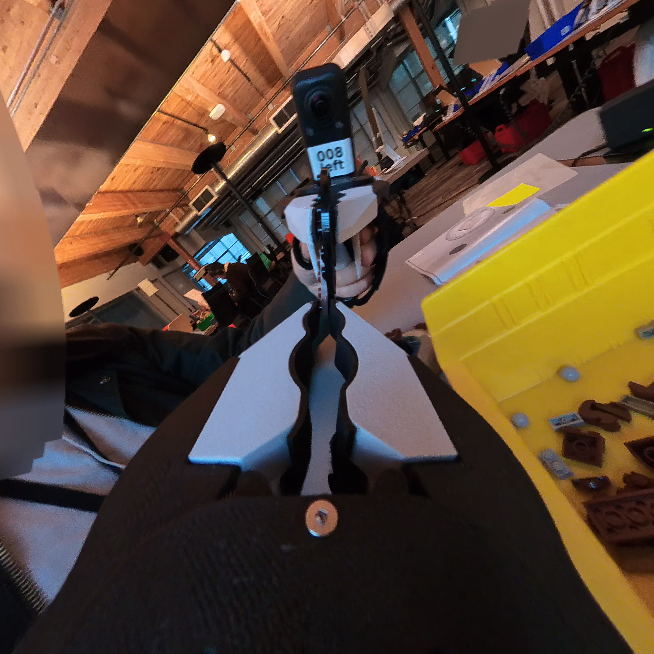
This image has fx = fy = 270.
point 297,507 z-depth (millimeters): 52
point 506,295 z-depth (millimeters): 182
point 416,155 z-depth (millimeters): 1566
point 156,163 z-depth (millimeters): 4527
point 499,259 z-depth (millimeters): 176
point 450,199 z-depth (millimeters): 3338
